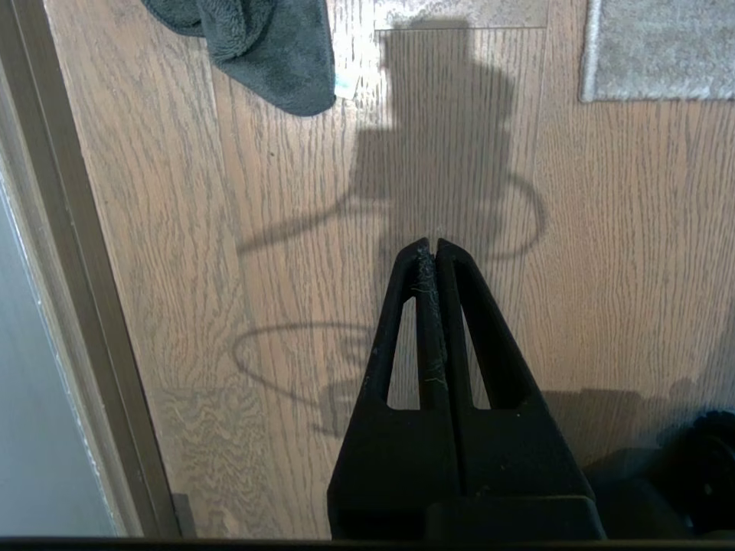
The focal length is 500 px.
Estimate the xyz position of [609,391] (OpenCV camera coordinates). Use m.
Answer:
(0.243, 0.117, 0.489)

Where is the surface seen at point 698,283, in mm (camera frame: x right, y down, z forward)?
(300, 7, 438)

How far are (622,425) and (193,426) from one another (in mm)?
451

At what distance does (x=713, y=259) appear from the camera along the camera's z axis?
0.428 meters

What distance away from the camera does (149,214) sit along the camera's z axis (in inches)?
17.41

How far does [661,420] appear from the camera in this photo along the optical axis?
49.8cm

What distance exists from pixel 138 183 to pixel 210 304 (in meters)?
0.123

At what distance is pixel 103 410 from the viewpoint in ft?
1.512

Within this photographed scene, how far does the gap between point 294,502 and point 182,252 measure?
314 millimetres

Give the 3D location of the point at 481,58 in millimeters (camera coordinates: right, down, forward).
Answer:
(87, -164, 377)

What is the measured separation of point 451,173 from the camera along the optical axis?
16.27 inches

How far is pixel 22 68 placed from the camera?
36.4 centimetres

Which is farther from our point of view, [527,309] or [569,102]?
[527,309]

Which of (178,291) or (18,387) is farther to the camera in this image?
(178,291)

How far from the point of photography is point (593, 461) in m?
0.523

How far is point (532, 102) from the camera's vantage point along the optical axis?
387 millimetres

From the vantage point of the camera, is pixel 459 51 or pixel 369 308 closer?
pixel 459 51

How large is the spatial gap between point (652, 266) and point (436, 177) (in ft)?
0.692

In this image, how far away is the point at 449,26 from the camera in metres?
0.370

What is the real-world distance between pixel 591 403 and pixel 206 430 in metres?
0.403

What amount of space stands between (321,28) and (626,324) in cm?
36.9
